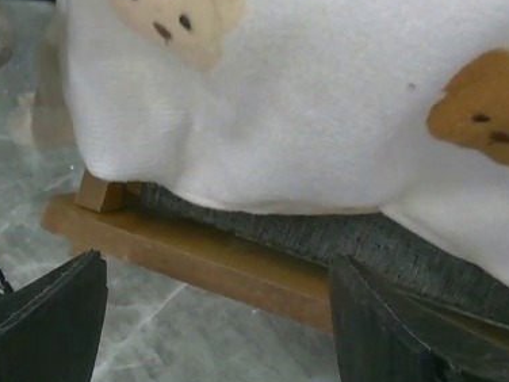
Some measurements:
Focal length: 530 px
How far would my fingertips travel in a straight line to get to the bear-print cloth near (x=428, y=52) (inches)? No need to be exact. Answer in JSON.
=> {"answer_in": 3}
